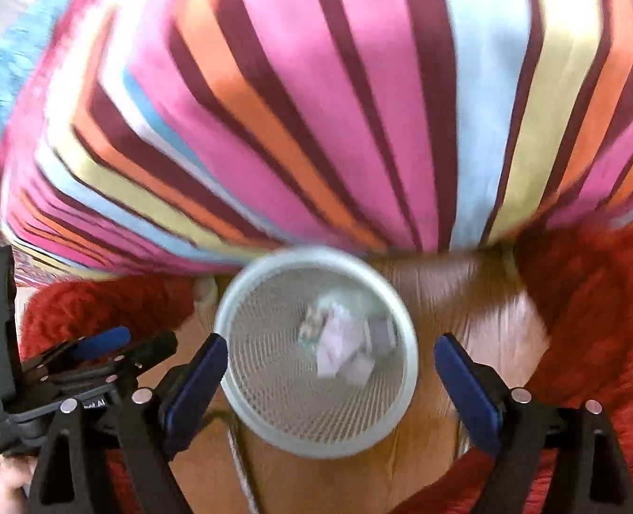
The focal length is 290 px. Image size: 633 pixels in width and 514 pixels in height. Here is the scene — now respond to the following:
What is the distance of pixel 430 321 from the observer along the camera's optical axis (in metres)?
0.456

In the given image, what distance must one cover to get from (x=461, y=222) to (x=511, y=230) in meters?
0.062

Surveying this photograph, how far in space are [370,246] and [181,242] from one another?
0.608 feet

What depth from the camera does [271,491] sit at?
20.23 inches

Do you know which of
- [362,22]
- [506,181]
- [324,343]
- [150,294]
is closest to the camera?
[362,22]

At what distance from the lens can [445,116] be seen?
4.03 inches

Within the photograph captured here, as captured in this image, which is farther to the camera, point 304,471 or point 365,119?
point 304,471

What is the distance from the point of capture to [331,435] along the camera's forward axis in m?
0.302

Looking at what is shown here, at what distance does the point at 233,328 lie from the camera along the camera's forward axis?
34.8 centimetres

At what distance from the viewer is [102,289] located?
30.8 cm

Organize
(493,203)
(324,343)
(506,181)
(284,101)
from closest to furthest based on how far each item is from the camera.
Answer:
(284,101) → (506,181) → (493,203) → (324,343)

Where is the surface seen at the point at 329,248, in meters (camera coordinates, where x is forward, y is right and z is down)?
(0.285, 0.013, -0.009)

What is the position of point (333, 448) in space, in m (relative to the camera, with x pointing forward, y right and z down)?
(0.277, 0.016, 0.218)

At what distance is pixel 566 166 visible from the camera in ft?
0.382

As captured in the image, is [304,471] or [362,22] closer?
[362,22]

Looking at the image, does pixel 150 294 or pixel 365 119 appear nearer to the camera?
pixel 365 119

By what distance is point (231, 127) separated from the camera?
0.115 m

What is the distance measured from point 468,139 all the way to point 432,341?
16.19 inches

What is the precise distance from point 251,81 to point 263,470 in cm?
71.6

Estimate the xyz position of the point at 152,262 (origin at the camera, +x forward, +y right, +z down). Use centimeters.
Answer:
(30.4, -19.5, 0.6)

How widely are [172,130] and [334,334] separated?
0.424 meters

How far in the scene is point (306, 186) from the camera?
0.535ft

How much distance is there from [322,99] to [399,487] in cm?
64.0
